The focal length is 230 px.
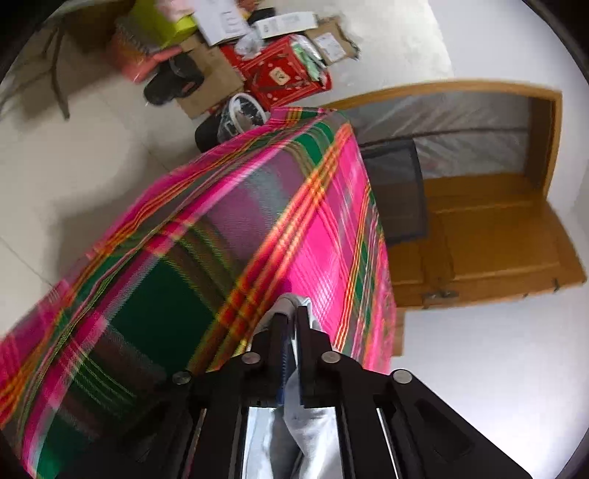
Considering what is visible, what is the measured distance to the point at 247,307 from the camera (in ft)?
0.357

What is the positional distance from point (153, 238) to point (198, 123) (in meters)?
1.067

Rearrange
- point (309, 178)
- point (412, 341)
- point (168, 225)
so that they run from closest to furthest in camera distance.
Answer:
point (168, 225) < point (309, 178) < point (412, 341)

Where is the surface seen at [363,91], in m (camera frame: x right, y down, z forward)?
(0.339, -0.779, 0.855)

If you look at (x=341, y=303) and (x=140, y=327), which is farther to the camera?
(x=341, y=303)

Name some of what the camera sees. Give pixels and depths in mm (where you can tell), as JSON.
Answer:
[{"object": "plaid bedspread", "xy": [177, 258], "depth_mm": 80}, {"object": "wooden door", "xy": [490, 236]}]

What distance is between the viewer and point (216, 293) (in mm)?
94

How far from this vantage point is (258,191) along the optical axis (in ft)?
0.423

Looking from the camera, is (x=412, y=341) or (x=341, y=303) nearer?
(x=341, y=303)

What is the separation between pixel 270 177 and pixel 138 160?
2.597ft

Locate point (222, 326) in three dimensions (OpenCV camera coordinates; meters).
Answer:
(-0.031, 0.032, 0.093)

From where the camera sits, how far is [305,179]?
18.4 cm

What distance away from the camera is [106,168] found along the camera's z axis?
1.726 feet

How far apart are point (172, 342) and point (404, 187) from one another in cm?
86.7

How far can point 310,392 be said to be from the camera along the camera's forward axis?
0.222 ft

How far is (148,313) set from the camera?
6.5 centimetres

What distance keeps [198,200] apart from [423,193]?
87.0 centimetres

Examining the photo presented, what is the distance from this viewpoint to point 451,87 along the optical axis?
2.170 feet
